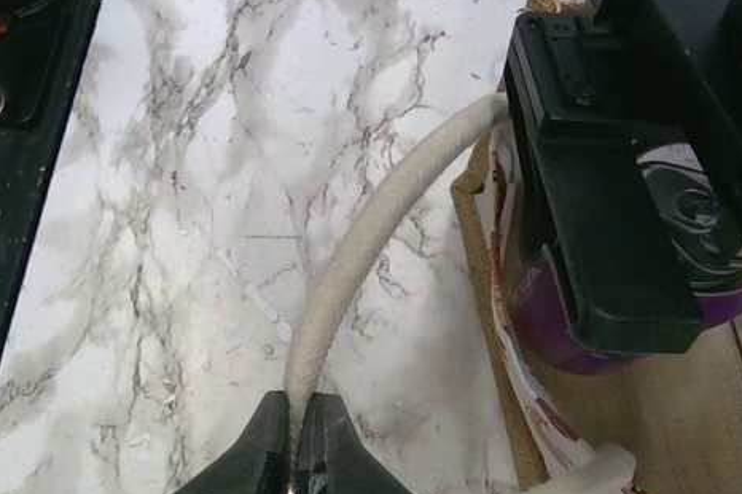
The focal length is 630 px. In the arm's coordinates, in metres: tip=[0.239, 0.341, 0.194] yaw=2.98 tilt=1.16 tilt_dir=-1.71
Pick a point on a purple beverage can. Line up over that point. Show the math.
Purple beverage can: pixel (726, 290)
Where the gripper would land: (326, 458)
Error right in the image ≈ 0.121 m
Error up in the image ≈ 0.035 m
Image right, in the arm's axes = (cos(yaw), sin(yaw)) = (cos(2.98), sin(2.98)) = (-0.987, 0.161)
Image up, in the arm's axes = (-sin(yaw), cos(yaw)) = (-0.161, -0.987)
Move = error right × image right + error up × image up = 0.121 × (-0.987, 0.161) + 0.035 × (-0.161, -0.987) = (-0.125, -0.015) m
Goal = tip + move = (0.239, 0.341) + (-0.125, -0.015) = (0.114, 0.326) m
Length of the move = √((-0.125)² + (-0.015)²) = 0.126 m
Lined up to begin with (within 0.02 m)? 0.126 ≥ 0.02, so no
